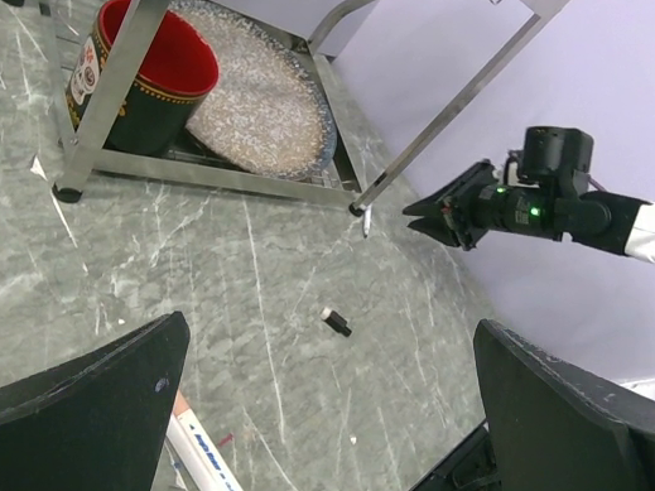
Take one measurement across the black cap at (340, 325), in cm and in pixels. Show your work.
Actual size ~ 4.0 cm
Endpoints: (324, 311), (350, 334)
Apparent size = sqrt((350 - 324)**2 + (334 - 311)**2) = 35 px
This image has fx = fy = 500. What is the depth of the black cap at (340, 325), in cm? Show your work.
Distance = focal length * actual size / apparent size = 500 * 4.0 / 35 = 57.1 cm
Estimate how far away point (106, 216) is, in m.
0.452
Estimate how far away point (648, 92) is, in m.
0.688
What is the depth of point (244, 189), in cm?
56.7
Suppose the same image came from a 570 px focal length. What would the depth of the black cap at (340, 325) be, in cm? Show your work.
Distance = focal length * actual size / apparent size = 570 * 4.0 / 35 = 65.1 cm
